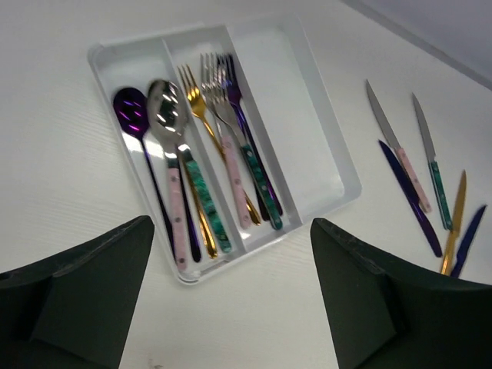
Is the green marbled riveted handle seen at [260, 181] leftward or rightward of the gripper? Right
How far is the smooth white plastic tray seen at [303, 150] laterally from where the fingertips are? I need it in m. 0.087 m right
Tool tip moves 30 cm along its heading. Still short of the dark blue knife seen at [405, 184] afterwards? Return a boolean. False
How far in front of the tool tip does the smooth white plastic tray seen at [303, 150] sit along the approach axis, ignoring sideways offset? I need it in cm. 22.2 cm
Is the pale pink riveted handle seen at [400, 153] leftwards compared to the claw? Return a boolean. False
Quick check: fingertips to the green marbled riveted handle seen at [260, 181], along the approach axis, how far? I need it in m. 0.164 m
